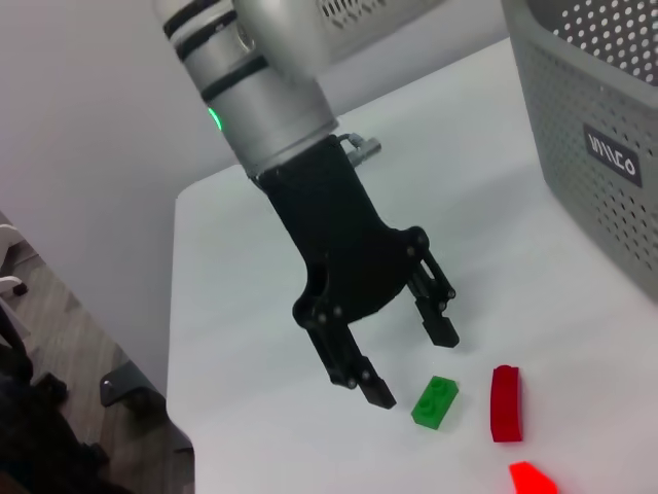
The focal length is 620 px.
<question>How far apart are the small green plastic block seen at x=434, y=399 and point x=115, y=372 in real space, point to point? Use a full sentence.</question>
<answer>A string stretched from the small green plastic block seen at x=434, y=399 to point x=115, y=372 would measure 148.3 centimetres.</answer>
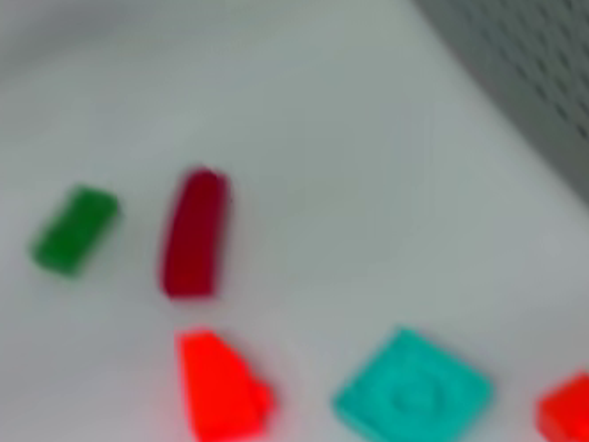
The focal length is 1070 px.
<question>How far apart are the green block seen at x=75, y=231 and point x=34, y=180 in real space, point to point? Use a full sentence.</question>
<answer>A string stretched from the green block seen at x=75, y=231 to point x=34, y=180 would measure 4.3 centimetres.</answer>
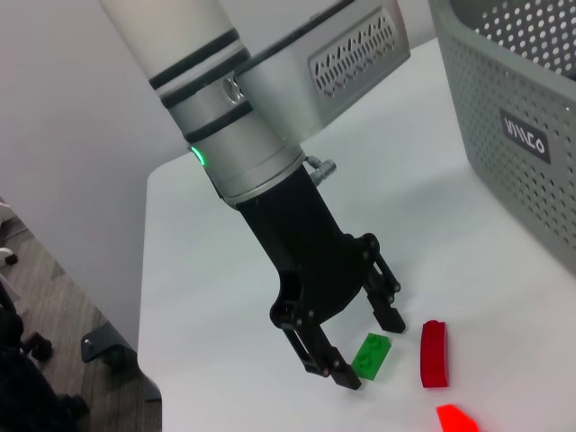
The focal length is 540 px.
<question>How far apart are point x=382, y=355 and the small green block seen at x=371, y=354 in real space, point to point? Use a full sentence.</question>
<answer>A string stretched from point x=382, y=355 to the small green block seen at x=371, y=354 would measure 0.7 centimetres.</answer>
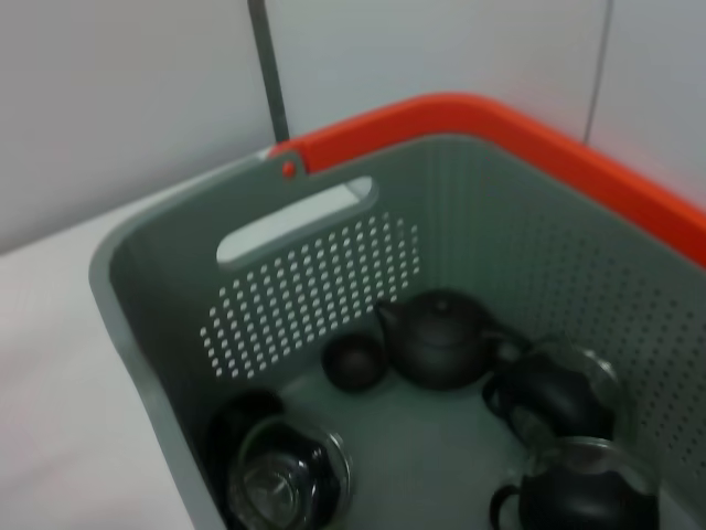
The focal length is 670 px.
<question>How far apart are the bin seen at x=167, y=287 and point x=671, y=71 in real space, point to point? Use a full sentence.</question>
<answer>A string stretched from the bin seen at x=167, y=287 to point x=671, y=71 would measure 28.2 centimetres.</answer>
